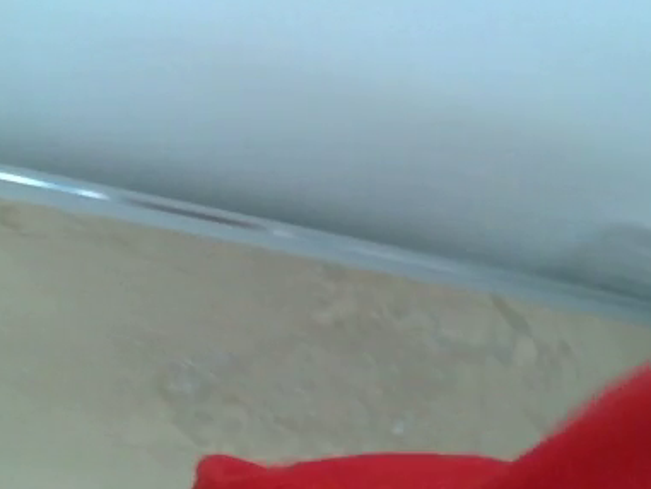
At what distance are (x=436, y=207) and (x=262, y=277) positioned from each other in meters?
0.23

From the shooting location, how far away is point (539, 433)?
53.6 cm

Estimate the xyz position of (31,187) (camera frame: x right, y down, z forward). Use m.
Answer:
(-0.230, -0.045, 0.498)

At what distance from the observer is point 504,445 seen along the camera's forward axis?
0.51 meters

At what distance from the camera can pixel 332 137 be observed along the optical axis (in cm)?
61.1

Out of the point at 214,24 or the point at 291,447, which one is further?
the point at 214,24

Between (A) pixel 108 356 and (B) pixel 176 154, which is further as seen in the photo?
(B) pixel 176 154

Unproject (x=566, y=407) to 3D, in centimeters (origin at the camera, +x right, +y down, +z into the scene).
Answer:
(19.6, 13.5, 57.1)

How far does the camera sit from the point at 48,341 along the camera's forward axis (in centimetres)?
40.8

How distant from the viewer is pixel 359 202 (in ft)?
2.19

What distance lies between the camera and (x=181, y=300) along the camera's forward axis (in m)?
0.48

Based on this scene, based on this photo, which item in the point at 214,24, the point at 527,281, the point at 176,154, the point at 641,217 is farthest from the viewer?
the point at 641,217

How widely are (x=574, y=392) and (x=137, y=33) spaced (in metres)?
0.47

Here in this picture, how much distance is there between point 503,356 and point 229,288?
0.24 m

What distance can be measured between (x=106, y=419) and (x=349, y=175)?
0.34 metres

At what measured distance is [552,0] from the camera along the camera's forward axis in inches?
21.73

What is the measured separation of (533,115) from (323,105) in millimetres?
190

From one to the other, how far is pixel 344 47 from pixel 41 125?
0.27 m

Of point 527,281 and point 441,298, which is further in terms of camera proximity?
point 527,281

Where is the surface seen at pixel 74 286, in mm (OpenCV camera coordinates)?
(-176, 29, 447)

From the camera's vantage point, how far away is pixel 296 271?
1.816ft

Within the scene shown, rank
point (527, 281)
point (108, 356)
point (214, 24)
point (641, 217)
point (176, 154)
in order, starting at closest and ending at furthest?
point (108, 356)
point (214, 24)
point (176, 154)
point (527, 281)
point (641, 217)

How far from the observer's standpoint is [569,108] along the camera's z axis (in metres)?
0.63
